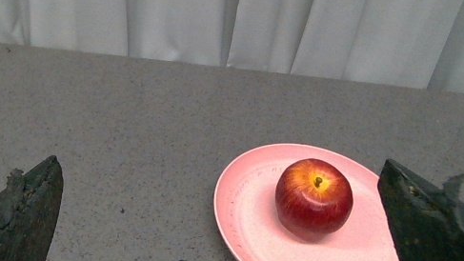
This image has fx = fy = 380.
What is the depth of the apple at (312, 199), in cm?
40.9
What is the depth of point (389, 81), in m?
0.739
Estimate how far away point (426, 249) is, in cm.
8.2
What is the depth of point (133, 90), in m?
0.672
